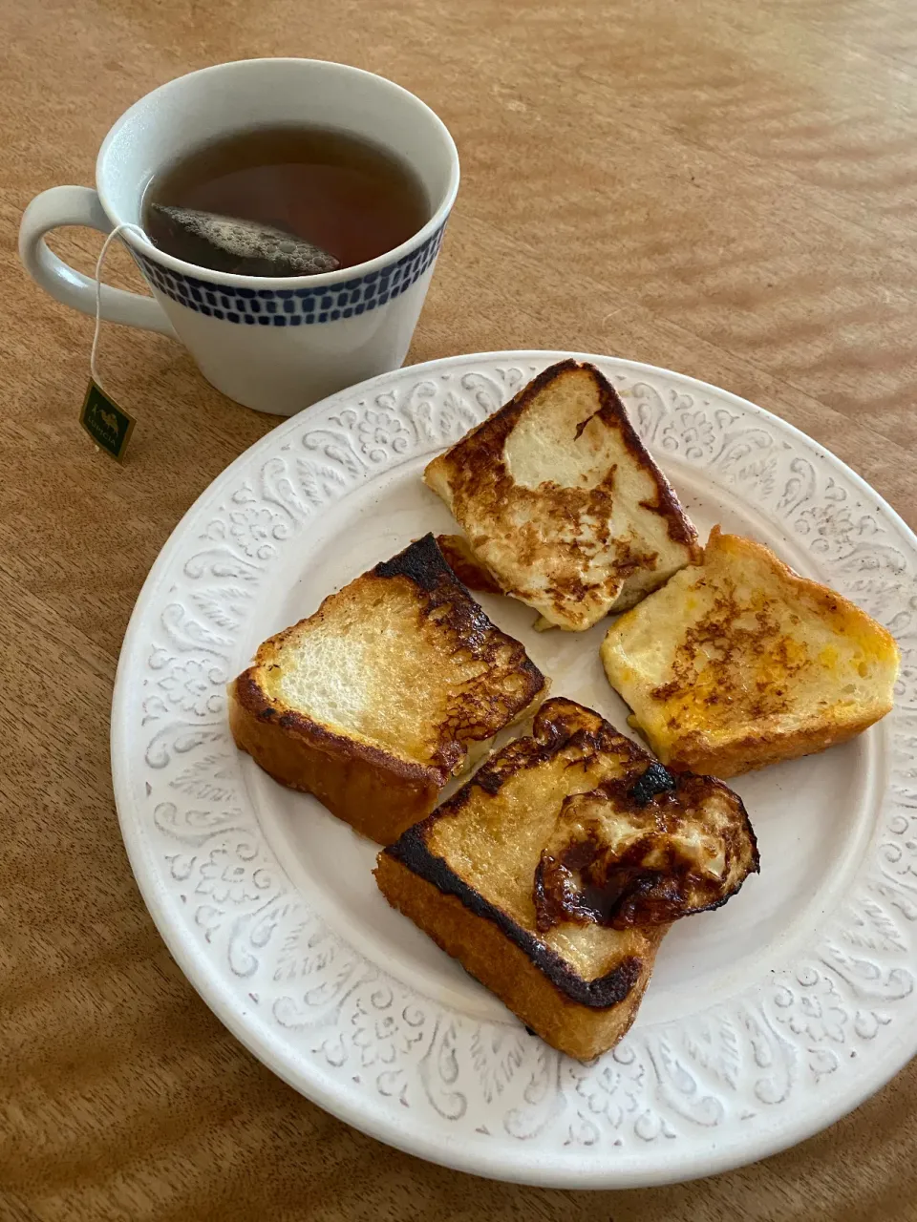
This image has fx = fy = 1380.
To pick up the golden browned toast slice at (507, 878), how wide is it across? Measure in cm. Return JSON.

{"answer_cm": 6.7}

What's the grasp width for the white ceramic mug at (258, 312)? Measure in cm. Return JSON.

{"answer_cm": 11.9}

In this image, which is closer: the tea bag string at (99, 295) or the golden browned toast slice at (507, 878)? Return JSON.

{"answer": "golden browned toast slice"}

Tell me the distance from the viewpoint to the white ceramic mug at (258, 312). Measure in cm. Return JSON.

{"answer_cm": 37.0}

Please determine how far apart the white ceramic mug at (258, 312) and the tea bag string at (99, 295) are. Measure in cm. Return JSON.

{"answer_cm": 5.8}

